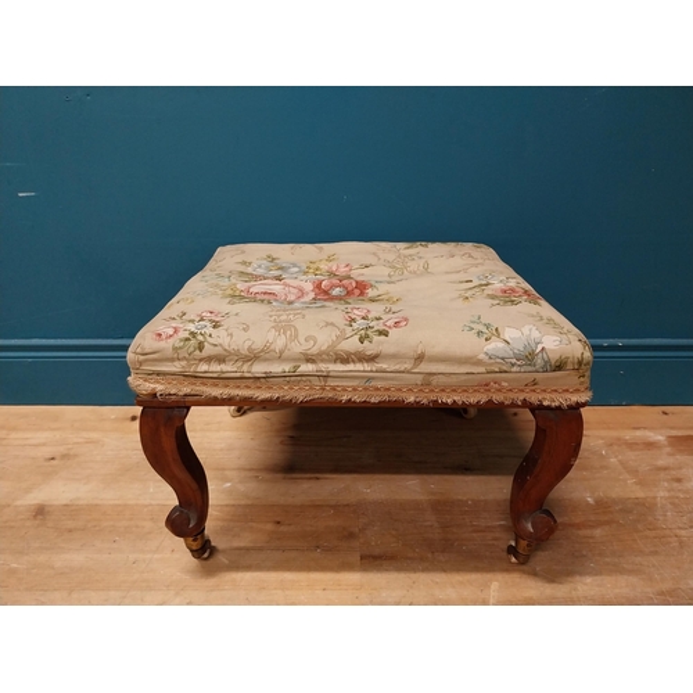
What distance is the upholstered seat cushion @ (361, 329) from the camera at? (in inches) It's roughly 32.8 inches from the lens.
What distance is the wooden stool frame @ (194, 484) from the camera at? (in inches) It's roughly 34.8 inches from the lens.
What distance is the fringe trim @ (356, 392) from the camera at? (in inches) It's roughly 32.7 inches from the lens.
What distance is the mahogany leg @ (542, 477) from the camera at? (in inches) It's roughly 33.9 inches from the lens.
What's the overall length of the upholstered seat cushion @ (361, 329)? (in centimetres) I'd put the upholstered seat cushion @ (361, 329) at 48.5 centimetres.
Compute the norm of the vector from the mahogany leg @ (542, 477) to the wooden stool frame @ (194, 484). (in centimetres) The distance is about 40.4 centimetres.
